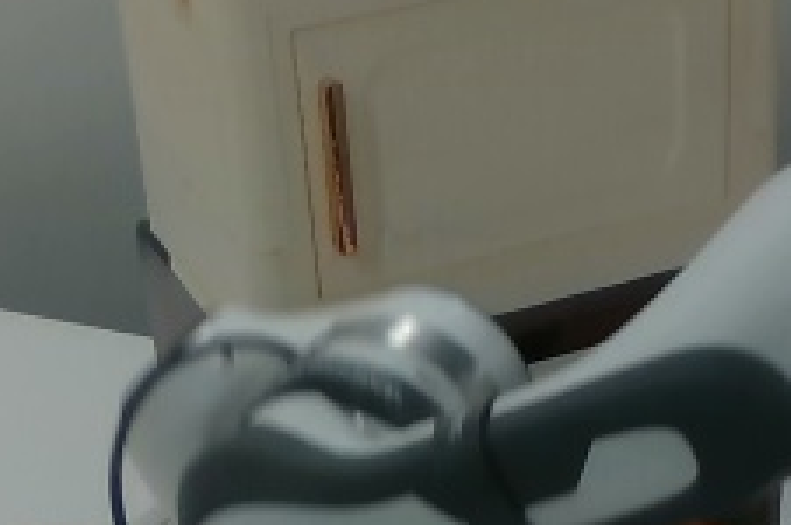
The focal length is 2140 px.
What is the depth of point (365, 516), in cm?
76.3
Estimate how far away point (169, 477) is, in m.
0.91
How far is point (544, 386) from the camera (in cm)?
73.3
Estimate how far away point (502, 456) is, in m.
0.73
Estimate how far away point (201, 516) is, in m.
0.79
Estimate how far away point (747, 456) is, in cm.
70.4
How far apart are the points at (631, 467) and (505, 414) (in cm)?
4.8
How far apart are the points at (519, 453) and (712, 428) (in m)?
0.07
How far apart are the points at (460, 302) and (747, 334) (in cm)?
19.4
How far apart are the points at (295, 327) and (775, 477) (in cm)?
24.4
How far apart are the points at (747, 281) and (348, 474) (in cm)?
15.9
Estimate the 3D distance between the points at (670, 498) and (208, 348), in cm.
24.8
